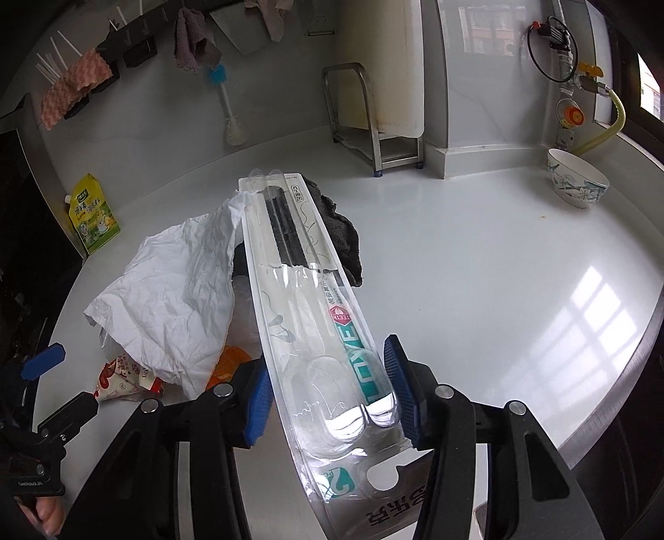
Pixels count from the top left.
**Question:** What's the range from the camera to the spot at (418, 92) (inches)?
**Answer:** 7.7 inches.

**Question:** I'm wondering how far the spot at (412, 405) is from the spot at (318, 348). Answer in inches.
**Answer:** 1.8 inches.

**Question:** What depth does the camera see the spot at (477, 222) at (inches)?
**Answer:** 9.6 inches.

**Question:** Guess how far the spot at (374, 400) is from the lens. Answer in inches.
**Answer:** 3.8 inches.

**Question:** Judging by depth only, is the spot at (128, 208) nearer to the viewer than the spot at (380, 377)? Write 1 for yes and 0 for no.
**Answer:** 0

